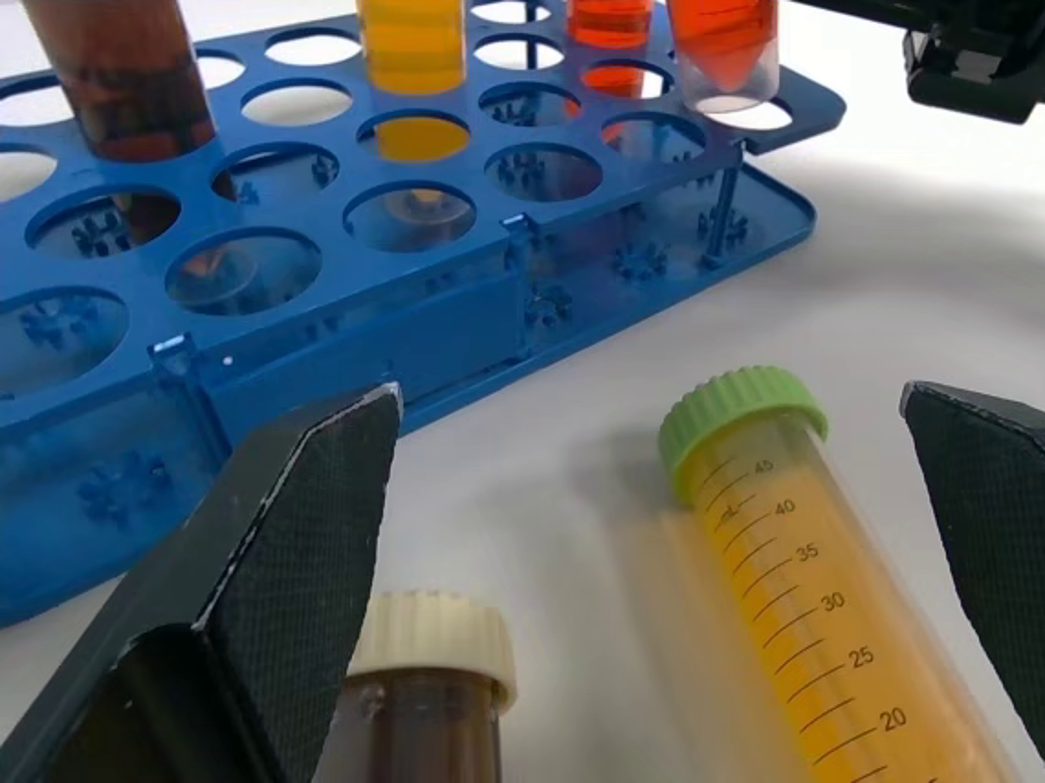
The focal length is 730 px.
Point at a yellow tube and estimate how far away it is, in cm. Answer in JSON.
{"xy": [877, 710], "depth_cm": 10.9}
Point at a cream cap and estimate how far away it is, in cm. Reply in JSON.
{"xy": [422, 628], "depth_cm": 10.5}
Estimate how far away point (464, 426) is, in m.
0.176
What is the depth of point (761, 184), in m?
0.262
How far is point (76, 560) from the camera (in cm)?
13.9
